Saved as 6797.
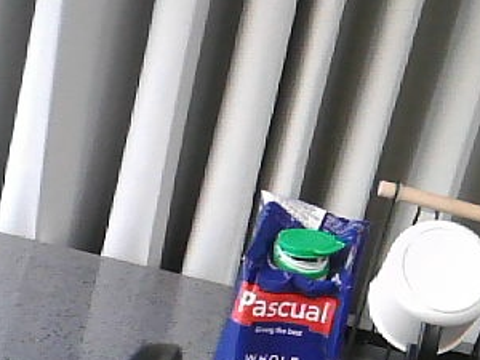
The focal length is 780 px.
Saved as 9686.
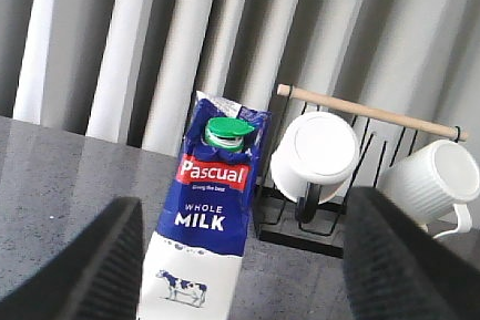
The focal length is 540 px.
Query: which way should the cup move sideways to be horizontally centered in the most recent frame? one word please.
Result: left
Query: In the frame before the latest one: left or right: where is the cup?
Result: right
